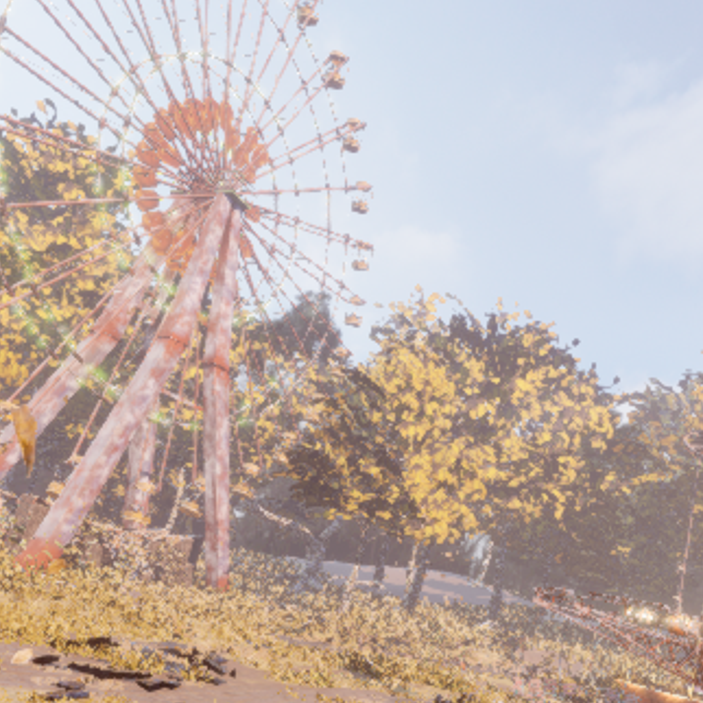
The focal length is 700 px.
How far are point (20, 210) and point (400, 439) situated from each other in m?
43.4

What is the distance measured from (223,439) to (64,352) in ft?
117

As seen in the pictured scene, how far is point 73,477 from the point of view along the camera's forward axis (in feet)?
132

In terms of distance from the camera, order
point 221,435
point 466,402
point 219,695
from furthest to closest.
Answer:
point 466,402
point 221,435
point 219,695

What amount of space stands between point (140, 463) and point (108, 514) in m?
19.7

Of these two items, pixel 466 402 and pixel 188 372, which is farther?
pixel 188 372

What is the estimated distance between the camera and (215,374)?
4944 centimetres

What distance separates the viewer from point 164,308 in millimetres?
53230

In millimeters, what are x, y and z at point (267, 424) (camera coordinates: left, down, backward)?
(8655, 8508, -77588)

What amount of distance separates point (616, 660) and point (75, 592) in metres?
43.5

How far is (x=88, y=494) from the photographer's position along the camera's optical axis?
3963cm

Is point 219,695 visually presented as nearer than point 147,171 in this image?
Yes

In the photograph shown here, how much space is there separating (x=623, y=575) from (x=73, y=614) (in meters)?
61.9

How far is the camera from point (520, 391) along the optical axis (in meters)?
66.1

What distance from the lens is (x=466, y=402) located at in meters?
63.1

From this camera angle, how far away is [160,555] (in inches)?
1869

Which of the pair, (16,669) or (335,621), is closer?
(16,669)

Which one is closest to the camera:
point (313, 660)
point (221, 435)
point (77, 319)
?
point (313, 660)

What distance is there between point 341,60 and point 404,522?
4171 centimetres

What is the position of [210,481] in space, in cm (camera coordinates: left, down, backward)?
(940, 931, -4921)

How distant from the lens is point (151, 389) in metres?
44.1

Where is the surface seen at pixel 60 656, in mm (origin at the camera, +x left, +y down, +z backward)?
(7218, 7773, -17848)

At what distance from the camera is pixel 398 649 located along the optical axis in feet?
147
